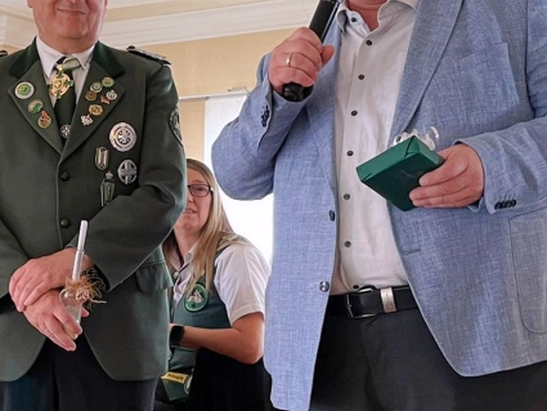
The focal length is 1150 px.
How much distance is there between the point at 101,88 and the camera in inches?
83.6

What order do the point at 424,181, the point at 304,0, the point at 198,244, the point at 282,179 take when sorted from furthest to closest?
1. the point at 304,0
2. the point at 198,244
3. the point at 282,179
4. the point at 424,181

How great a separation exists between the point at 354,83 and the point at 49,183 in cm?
63

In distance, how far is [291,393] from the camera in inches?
65.7

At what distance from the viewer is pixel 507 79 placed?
1.66 m

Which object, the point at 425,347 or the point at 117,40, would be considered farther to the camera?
the point at 117,40

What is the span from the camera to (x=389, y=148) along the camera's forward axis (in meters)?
1.50

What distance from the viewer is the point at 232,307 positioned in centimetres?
318

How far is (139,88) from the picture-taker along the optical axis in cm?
216

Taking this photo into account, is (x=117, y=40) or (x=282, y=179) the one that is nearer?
(x=282, y=179)

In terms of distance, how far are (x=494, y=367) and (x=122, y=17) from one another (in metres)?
6.45

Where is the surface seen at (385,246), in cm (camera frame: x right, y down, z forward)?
(15, 6, 164)

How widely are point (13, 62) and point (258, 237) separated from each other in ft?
17.6

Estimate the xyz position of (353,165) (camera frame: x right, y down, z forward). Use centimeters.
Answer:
(11, -6, 169)

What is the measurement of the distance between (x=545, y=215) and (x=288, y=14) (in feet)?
19.1

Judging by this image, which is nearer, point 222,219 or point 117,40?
point 222,219

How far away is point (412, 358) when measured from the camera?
1.60 m

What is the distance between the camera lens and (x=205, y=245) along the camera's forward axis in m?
3.37

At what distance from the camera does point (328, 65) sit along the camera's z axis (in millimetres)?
1764

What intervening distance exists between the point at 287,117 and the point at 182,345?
1.45 m

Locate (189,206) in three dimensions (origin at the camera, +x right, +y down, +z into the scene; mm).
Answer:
(-248, 4, 3418)

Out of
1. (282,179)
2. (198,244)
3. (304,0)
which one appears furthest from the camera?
(304,0)

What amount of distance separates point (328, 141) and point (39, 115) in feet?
2.09
